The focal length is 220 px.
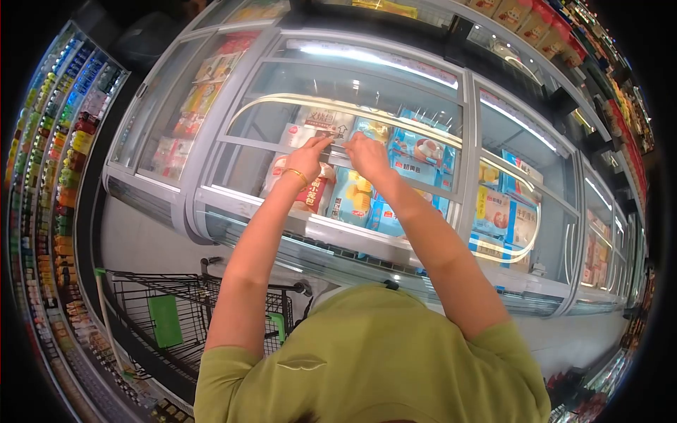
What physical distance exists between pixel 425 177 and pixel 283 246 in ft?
1.95

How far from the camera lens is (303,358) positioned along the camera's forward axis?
0.603 ft

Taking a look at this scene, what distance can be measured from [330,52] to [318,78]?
347 mm

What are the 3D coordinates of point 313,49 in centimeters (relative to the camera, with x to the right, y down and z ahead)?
(-8.1, -60.1, 60.6)

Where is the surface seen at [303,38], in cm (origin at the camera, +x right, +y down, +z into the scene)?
(-12.1, -65.9, 59.4)

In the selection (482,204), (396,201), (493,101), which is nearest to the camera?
(396,201)

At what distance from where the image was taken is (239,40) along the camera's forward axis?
1.13 meters

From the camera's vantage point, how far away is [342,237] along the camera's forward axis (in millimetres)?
491

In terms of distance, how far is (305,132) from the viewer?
0.79 metres

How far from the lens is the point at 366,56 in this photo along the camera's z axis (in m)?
0.59

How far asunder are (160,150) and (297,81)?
0.93m

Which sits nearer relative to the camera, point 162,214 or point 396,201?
point 396,201

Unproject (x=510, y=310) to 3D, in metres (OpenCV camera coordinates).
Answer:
(0.704, 0.383, 0.590)

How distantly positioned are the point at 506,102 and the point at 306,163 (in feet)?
2.65

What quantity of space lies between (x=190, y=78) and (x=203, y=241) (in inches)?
49.52

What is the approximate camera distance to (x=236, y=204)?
0.51 metres

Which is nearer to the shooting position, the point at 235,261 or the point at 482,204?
the point at 235,261

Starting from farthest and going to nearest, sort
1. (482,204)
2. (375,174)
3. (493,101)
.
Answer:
1. (482,204)
2. (493,101)
3. (375,174)

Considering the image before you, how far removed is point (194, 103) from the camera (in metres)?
1.04

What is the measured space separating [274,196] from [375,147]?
0.704 feet

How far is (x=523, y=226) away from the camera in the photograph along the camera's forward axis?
76.8 centimetres

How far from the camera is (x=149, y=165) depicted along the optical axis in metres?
0.94

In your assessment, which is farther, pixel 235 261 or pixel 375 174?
pixel 375 174
